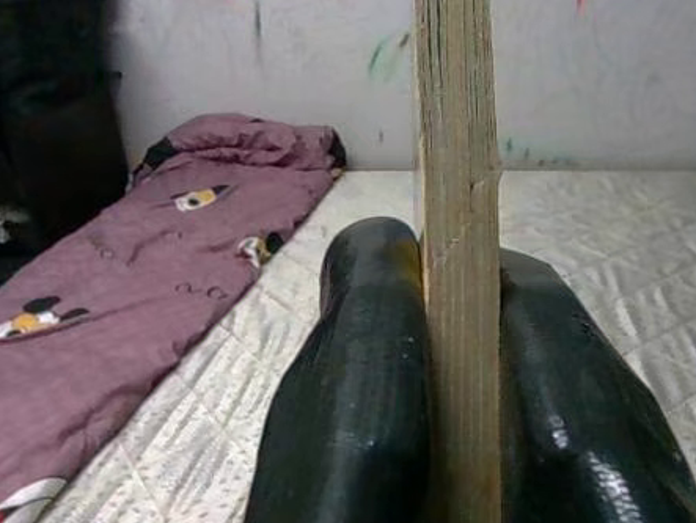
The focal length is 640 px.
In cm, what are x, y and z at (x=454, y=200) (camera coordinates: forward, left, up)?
(7.0, -1.2, 0.7)

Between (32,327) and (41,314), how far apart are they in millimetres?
35

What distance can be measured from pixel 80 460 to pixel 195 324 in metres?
0.262

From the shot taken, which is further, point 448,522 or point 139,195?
point 139,195

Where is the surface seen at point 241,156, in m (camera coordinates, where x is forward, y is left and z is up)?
(1.536, 0.255, 0.254)

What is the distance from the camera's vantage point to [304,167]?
4.829 ft

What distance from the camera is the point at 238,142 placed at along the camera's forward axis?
5.048 feet

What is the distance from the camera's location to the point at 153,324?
94.2cm

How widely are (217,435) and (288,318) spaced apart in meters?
0.252

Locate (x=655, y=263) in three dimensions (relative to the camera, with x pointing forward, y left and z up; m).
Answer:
(1.002, -0.503, -0.003)

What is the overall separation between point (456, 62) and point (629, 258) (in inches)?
41.77

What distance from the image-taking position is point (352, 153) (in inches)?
62.19

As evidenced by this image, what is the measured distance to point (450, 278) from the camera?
0.070 meters

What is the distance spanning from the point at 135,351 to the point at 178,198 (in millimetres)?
580

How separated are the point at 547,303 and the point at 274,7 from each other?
60.61 inches

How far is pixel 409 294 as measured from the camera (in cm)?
7.1

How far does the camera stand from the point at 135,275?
109.0 cm

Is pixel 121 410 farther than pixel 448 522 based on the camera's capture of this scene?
Yes

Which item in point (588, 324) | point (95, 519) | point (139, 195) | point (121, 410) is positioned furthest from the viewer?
point (139, 195)

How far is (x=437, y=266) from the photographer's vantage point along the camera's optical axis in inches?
2.76

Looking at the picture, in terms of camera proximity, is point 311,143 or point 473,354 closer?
point 473,354

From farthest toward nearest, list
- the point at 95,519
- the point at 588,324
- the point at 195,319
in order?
1. the point at 195,319
2. the point at 95,519
3. the point at 588,324

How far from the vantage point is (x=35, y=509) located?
659 mm
